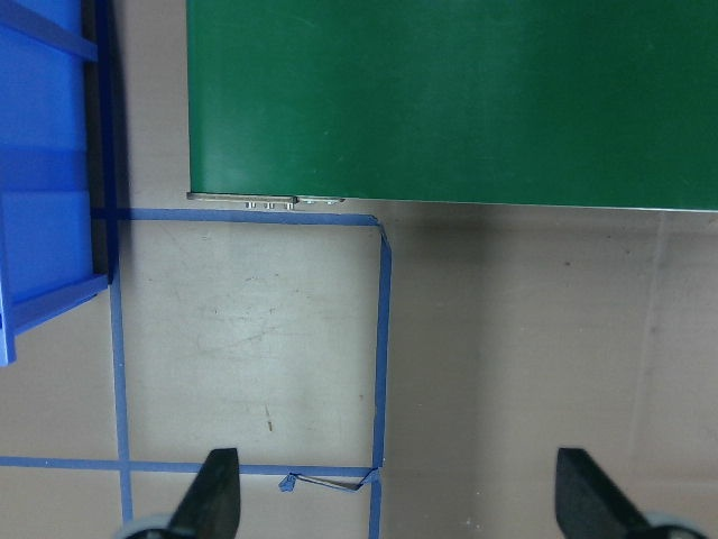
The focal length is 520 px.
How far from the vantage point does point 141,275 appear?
1.514 feet

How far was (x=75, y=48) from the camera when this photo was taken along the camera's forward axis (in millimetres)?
393

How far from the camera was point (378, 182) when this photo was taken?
37.8cm

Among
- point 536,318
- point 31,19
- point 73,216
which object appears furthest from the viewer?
point 536,318

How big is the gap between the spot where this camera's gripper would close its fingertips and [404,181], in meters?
0.251

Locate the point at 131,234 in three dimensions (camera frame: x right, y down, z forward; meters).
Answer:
(-0.201, -0.033, 0.455)

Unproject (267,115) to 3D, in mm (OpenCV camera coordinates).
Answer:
(-67, -111, 369)

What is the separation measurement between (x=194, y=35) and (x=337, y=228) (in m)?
0.183

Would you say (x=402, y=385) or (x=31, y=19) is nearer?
(x=31, y=19)

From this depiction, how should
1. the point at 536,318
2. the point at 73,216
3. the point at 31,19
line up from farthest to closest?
the point at 536,318 > the point at 73,216 > the point at 31,19

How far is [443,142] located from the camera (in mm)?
373

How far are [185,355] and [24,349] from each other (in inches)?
5.80

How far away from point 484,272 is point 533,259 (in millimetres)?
45

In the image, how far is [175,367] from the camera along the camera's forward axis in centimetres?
47.7

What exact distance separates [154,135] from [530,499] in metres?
0.479

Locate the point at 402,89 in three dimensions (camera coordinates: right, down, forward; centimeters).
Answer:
(2.8, -12.9, 36.7)

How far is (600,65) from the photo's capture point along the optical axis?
36.6 centimetres

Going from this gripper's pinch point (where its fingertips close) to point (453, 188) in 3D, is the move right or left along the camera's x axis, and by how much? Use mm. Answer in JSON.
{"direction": "right", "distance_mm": 54}

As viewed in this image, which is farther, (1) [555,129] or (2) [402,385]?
(2) [402,385]

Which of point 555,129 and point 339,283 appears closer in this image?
point 555,129

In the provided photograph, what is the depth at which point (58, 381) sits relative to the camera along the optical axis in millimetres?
478

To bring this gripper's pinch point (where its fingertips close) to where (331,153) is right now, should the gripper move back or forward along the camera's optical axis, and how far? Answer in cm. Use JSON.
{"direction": "forward", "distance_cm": 21.4}

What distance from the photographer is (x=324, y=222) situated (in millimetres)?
453

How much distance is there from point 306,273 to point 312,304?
2.9 cm

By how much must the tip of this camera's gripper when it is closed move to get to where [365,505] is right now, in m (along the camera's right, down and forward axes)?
(-0.009, 0.168, 0.341)

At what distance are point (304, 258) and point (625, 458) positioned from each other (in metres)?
0.357

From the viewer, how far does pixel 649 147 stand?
375 millimetres
